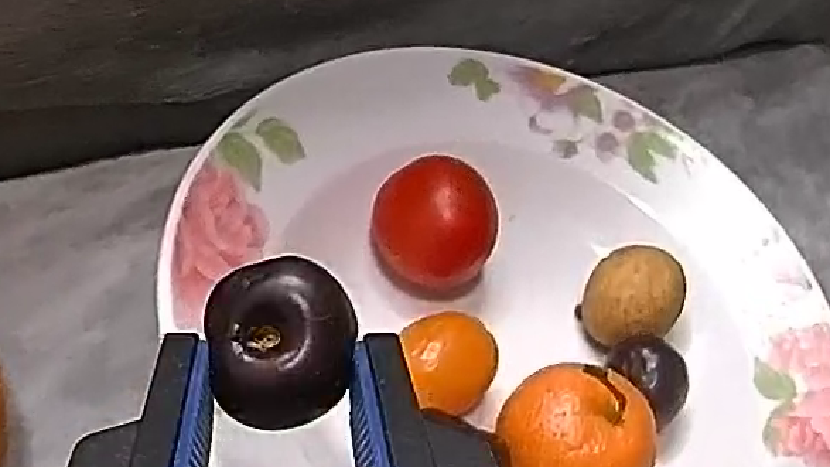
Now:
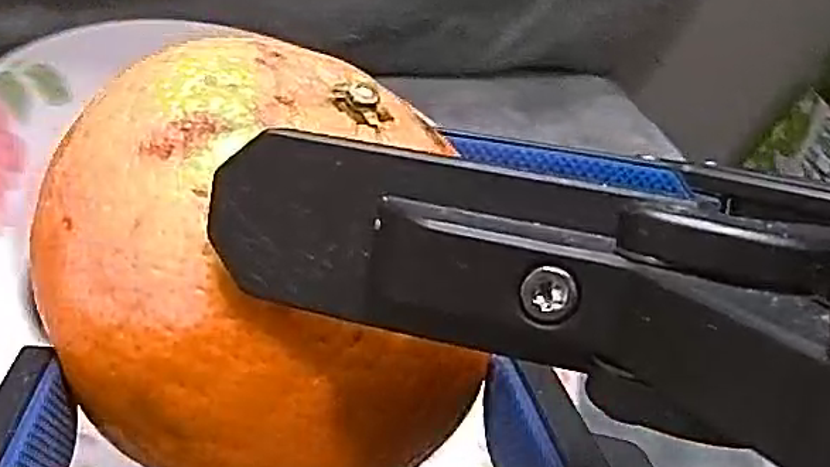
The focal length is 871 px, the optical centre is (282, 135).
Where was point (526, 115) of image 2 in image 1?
[754, 100]
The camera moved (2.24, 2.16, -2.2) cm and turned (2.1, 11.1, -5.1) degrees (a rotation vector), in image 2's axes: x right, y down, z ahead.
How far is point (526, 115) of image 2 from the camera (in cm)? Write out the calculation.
Same point in image 1: (754, 100)
Lens distortion: too large to triangulate
Depth by eye ≈ 37.5 cm
